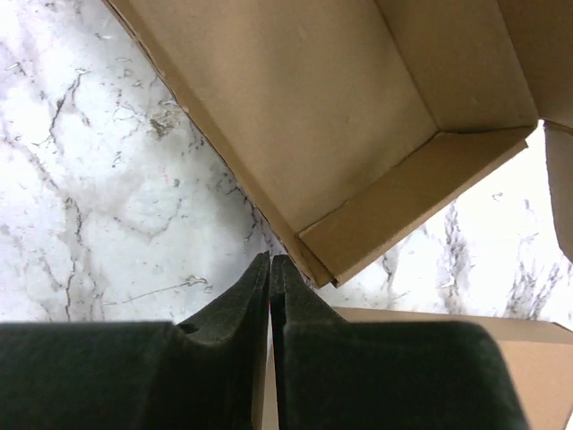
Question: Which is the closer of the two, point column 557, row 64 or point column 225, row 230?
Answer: point column 557, row 64

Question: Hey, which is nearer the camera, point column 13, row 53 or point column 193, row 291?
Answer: point column 13, row 53

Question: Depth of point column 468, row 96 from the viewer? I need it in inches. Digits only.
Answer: 5.6

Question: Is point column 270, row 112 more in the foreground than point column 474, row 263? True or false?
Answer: True

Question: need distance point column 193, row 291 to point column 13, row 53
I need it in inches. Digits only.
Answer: 4.5

